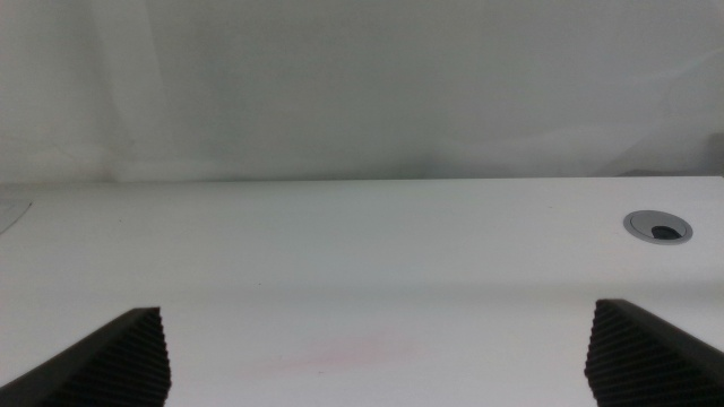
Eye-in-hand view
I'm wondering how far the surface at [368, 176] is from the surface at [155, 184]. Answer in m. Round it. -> 0.26 m
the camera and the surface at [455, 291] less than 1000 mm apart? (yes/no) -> yes
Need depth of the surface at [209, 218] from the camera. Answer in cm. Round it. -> 55 cm
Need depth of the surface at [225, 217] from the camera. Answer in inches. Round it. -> 22 in
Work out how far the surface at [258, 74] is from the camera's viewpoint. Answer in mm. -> 552 mm
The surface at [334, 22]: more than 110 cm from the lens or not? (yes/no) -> no
